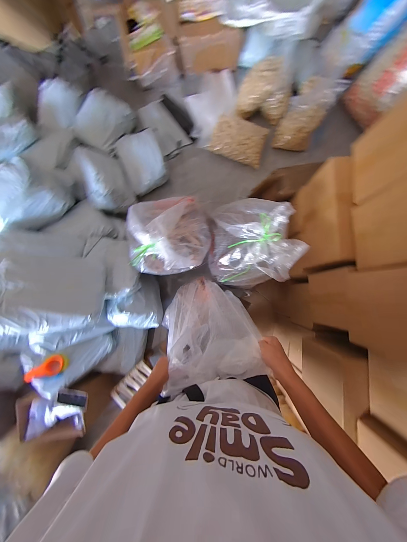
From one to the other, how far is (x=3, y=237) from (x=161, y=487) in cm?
116.7

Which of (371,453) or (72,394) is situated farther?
(72,394)

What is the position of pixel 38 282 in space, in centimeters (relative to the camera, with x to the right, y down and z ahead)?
(-68.5, 5.0, 78.0)

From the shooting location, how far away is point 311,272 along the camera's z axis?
0.784 meters

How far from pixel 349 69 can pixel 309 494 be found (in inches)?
77.76

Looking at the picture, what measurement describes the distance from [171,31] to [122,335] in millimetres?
2001

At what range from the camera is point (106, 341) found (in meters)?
1.027

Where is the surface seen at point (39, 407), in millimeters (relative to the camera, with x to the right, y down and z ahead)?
(-836, 697, 957)

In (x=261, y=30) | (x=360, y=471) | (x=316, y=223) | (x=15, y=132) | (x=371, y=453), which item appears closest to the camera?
(x=360, y=471)

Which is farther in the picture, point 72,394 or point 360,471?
point 72,394

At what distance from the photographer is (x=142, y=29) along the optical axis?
3.834ft

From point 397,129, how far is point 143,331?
132.1cm

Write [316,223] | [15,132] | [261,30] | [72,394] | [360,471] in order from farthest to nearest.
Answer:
[261,30]
[15,132]
[72,394]
[316,223]
[360,471]

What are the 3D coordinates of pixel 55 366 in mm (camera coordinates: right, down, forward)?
(-731, 473, 929)

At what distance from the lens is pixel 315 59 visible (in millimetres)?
1231

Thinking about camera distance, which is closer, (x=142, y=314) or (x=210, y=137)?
(x=142, y=314)

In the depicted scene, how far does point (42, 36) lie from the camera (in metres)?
1.041

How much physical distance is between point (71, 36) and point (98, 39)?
19.29 inches

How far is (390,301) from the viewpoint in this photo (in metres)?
0.458

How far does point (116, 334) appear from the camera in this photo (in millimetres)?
1123

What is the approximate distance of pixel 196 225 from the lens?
31.97 inches

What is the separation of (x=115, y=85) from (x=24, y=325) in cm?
161.0

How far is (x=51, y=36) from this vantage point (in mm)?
1047
